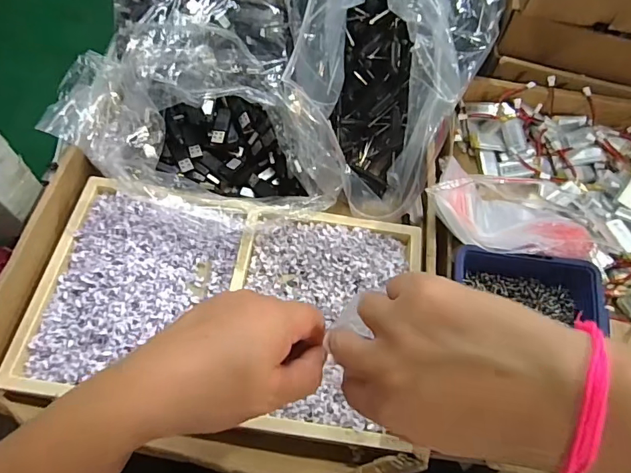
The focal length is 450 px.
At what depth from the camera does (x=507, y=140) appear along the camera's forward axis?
19.35 inches

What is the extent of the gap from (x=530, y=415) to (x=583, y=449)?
1.9 cm

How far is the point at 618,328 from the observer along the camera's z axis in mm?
432

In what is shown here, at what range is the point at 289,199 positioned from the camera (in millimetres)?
422

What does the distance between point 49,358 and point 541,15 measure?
0.569m

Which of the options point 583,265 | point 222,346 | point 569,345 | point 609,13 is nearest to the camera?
point 569,345

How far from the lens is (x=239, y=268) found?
407 mm

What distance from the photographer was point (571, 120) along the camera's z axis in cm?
50.9

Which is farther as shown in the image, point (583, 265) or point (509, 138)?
point (509, 138)

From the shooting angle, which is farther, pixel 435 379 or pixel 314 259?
pixel 314 259

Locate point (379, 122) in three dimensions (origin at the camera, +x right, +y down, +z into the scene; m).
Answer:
(0.069, -0.125, 0.490)

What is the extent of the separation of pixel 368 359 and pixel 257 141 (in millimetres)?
311

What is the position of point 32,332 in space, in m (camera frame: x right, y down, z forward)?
(-0.230, 0.078, 0.373)

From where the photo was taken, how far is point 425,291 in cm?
20.0

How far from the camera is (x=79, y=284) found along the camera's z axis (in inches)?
15.38

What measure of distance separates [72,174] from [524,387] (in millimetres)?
408

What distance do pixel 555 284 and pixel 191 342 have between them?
1.074ft

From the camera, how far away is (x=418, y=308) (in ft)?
0.650

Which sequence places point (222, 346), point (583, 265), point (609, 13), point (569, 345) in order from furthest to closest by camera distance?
point (609, 13) → point (583, 265) → point (222, 346) → point (569, 345)

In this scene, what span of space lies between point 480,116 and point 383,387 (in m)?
0.395

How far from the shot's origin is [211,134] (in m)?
0.468

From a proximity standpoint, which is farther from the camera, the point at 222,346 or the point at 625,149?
the point at 625,149

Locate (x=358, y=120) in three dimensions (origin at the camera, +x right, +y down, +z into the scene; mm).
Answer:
(47, -128, 490)
